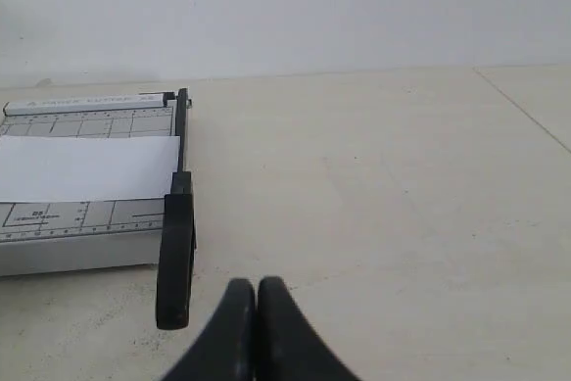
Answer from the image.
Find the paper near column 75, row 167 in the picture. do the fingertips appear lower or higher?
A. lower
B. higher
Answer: A.
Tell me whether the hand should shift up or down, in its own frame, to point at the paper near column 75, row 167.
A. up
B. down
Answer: B.
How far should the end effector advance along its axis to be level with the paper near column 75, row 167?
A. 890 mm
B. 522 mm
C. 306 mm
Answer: C.
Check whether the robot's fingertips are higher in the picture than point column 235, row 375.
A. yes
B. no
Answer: A.
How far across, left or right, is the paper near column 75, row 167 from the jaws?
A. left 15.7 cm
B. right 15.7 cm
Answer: A.
